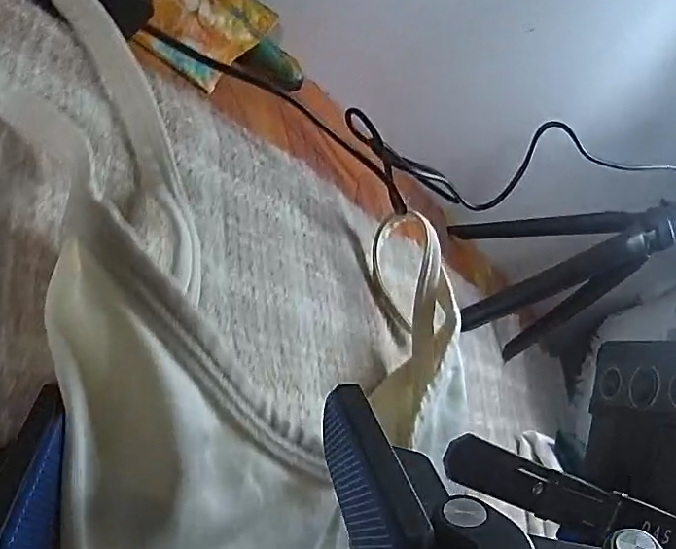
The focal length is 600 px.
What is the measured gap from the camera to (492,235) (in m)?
0.46

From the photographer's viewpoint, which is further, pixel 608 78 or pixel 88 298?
pixel 608 78

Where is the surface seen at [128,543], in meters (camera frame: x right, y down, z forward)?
(-0.039, 0.054, 0.105)

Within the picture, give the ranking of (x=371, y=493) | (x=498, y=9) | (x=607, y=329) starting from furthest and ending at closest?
(x=607, y=329) → (x=498, y=9) → (x=371, y=493)

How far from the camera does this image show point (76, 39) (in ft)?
0.46

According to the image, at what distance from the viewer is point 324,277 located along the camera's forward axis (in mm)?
231

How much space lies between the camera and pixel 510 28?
28.0 cm

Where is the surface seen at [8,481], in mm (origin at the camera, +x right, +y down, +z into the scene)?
(-48, 33, 77)

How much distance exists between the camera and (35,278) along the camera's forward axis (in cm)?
11.3

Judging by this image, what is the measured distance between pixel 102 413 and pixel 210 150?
0.348 feet

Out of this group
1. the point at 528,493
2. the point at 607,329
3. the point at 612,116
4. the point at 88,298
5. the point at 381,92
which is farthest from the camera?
the point at 607,329

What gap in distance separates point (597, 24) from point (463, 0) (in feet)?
0.28

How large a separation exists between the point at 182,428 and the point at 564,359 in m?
0.84

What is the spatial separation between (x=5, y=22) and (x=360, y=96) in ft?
0.71

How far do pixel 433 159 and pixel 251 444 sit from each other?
288mm

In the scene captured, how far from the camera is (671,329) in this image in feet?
2.62

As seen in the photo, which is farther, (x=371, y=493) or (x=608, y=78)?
(x=608, y=78)

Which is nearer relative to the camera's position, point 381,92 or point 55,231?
point 55,231

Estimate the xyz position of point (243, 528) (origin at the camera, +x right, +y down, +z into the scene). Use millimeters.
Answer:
(-19, 58, 127)

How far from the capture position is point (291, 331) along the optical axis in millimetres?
196

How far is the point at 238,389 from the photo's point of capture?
0.440 ft

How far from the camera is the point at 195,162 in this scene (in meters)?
0.18
